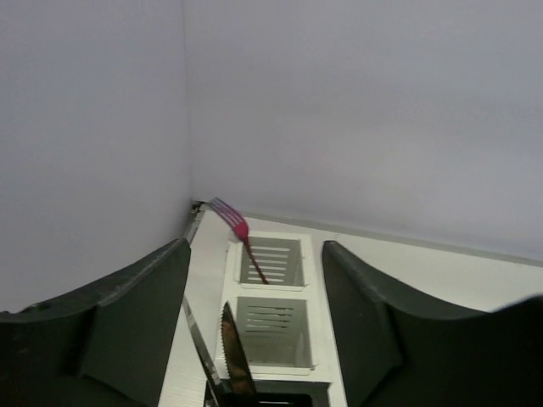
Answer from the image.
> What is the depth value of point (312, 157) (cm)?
58.4
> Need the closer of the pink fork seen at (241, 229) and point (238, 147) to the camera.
pink fork seen at (241, 229)
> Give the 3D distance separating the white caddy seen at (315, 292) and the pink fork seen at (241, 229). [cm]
11.6
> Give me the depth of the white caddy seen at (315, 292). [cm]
36.4
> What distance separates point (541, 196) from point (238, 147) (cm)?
53.1
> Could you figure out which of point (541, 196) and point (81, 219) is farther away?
point (541, 196)
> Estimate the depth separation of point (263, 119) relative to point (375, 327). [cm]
47.3
